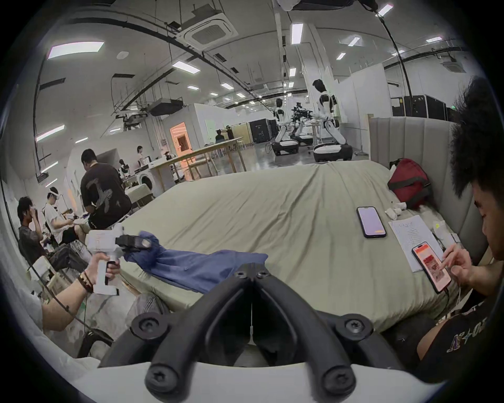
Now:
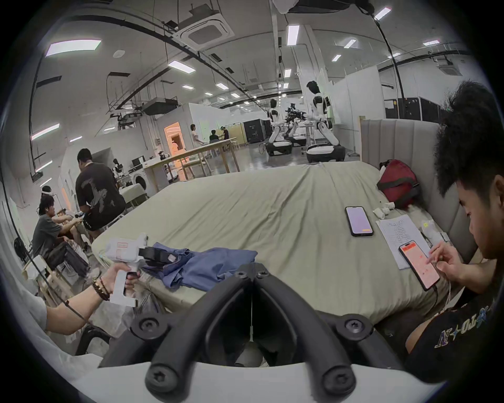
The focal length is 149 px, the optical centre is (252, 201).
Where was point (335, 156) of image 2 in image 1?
[342, 155]
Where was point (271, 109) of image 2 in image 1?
[276, 108]
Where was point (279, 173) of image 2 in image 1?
[287, 172]
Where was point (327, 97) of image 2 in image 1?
[334, 96]
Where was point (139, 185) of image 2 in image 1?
[145, 186]
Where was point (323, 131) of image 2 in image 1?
[330, 130]
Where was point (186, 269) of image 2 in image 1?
[192, 272]
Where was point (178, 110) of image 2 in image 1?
[184, 111]
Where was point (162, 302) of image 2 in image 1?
[167, 305]
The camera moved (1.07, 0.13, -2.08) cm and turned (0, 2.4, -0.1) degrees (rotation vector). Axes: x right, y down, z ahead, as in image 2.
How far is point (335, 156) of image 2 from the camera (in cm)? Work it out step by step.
Same point in image 1: (342, 155)
Lens distortion: too large to triangulate
Depth ~ 219.7 cm
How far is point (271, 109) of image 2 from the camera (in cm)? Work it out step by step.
Same point in image 1: (276, 108)
Lens distortion: too large to triangulate
Depth ~ 336.6 cm
